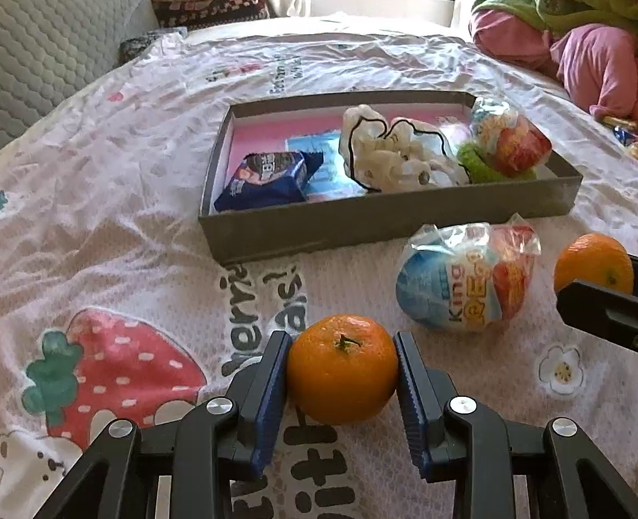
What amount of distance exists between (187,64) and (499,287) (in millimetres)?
741

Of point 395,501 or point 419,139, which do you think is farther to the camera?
point 419,139

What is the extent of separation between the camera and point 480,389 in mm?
142

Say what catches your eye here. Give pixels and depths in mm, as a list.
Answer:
- small mandarin (343,368): 96 mm
- wrapped egg-shaped treat (467,280): 136 mm
- plush toy (395,156): 215 mm
- grey tray (389,222): 215 mm

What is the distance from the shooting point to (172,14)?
1.347 m

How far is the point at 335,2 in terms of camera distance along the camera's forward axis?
2.201 m

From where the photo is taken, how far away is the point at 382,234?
8.71 inches

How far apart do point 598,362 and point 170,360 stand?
23.1cm

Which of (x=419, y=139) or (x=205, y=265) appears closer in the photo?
(x=205, y=265)

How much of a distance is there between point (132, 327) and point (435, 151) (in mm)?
243

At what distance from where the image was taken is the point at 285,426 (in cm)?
13.5

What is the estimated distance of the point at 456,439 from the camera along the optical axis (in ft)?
0.226

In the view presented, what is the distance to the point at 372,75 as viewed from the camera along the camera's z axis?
0.518 meters

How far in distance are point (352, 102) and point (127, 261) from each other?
0.996 feet

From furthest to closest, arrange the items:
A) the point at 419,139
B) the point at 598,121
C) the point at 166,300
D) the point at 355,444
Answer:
the point at 598,121, the point at 419,139, the point at 166,300, the point at 355,444

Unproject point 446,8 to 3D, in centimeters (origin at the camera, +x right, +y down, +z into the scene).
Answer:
(108.8, -223.8, 226.5)

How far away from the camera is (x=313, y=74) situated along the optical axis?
517 millimetres

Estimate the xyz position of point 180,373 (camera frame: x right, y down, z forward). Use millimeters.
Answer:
(-67, 54, 147)
